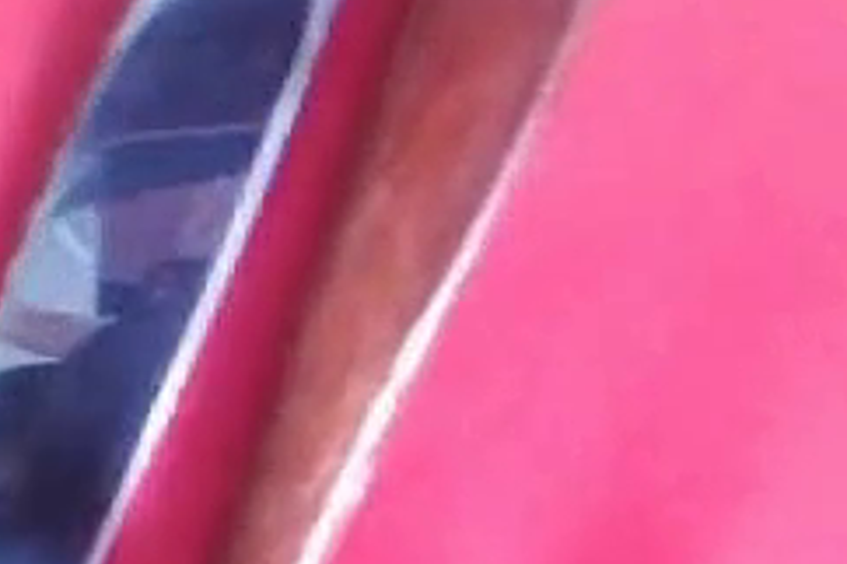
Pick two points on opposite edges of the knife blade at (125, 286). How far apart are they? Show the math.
Physical size ≈ 1.7 cm
Edge pixels: (19, 241), (209, 322)
Apparent size = √((209 - 19)² + (322 - 241)²) = 207 px
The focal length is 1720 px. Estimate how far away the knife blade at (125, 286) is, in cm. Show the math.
Distance from the camera = focal length × physical size / apparent size = 1720 × 1.7 / 207 = 14.1 cm
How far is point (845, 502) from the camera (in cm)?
14.2
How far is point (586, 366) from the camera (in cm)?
14.1
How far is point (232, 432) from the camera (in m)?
0.144
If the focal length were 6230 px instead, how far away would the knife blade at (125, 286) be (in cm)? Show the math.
Distance from the camera = focal length × physical size / apparent size = 6230 × 1.7 / 207 = 51.2 cm
